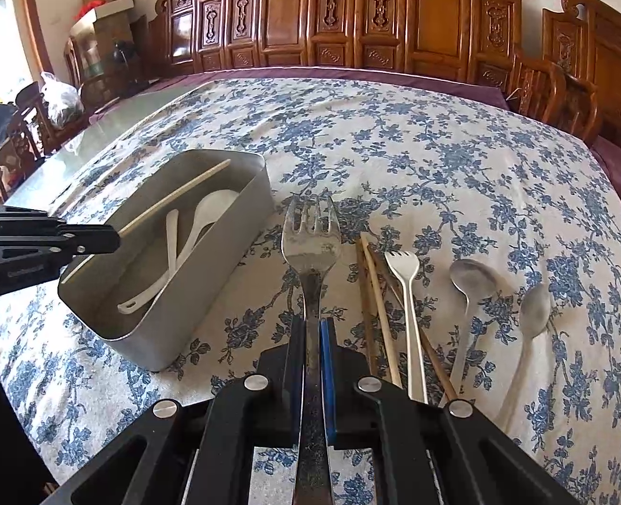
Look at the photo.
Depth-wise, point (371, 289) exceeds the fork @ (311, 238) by 7.0cm.
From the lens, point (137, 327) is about 15.0cm away.
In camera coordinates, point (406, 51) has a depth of 95.2cm.
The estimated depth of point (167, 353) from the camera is 18.0cm.
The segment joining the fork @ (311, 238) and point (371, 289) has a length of 9.1cm.
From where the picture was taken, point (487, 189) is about 29.2cm away.
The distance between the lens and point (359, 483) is 12.9cm.
